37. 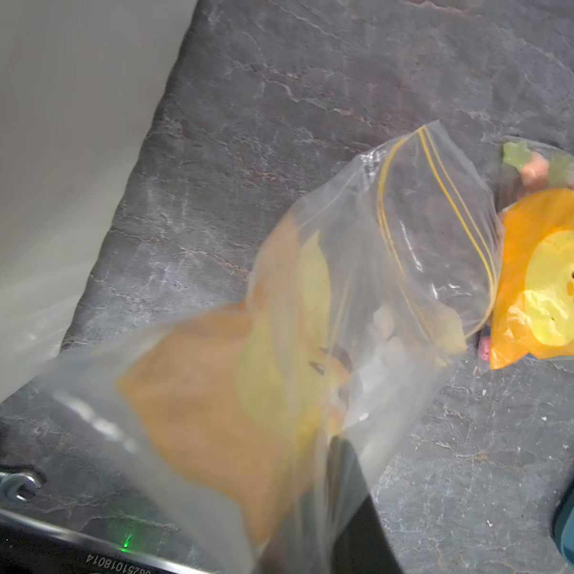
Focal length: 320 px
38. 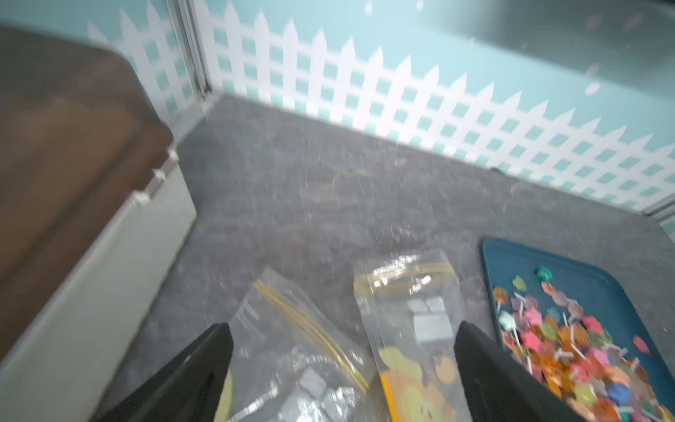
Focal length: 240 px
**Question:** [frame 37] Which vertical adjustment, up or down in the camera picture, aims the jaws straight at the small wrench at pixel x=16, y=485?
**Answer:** down

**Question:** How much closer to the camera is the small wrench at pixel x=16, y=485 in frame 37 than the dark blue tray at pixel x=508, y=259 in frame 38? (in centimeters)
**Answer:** 21.2cm

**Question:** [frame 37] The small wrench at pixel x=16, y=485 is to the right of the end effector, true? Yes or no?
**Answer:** no

